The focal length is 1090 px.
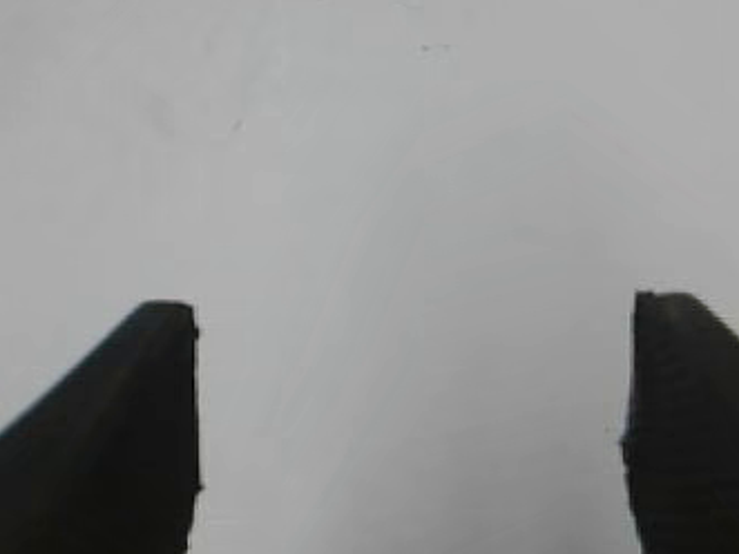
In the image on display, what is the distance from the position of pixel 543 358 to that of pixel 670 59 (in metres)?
0.153

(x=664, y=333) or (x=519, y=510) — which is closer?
(x=664, y=333)

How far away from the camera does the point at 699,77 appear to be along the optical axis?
0.446 meters

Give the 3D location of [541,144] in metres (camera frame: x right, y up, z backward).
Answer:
(0.068, 0.052, -0.429)

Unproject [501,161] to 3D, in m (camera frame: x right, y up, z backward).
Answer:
(0.051, 0.045, -0.424)

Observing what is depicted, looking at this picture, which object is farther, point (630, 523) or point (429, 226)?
point (429, 226)

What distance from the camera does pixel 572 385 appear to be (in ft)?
1.238

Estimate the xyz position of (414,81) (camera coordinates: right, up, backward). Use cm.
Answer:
(1.8, 8.0, -44.4)

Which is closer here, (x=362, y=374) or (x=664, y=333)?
(x=664, y=333)

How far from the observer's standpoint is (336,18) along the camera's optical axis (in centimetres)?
46.1

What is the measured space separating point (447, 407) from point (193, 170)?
13.4 centimetres

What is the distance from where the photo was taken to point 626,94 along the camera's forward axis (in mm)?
441

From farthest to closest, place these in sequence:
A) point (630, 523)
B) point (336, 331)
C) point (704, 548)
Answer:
point (336, 331), point (630, 523), point (704, 548)

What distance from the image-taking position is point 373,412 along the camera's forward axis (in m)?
0.372

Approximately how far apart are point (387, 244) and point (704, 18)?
7.13 inches

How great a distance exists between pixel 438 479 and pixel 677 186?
150 millimetres

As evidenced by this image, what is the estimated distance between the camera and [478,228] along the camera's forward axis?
40.8 centimetres

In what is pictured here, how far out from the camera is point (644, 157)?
16.74 inches

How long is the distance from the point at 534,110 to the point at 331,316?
123mm

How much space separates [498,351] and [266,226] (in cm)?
9.7

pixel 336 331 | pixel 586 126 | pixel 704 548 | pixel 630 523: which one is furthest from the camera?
pixel 586 126

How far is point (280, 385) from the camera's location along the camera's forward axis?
0.377 m

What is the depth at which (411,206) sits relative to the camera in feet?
1.356
